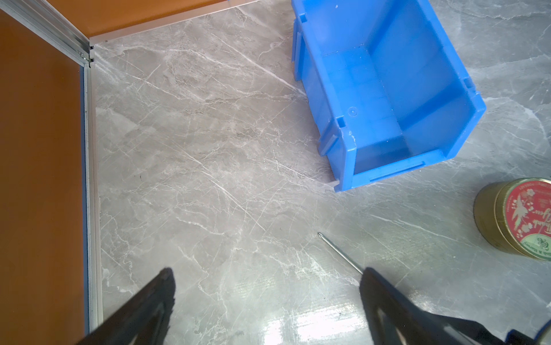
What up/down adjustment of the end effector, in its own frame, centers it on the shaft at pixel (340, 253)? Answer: Move 15.0 centimeters down.
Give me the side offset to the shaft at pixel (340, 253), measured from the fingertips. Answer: Roughly 11.0 centimeters to the right.
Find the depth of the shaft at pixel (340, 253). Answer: About 29.3 centimeters.
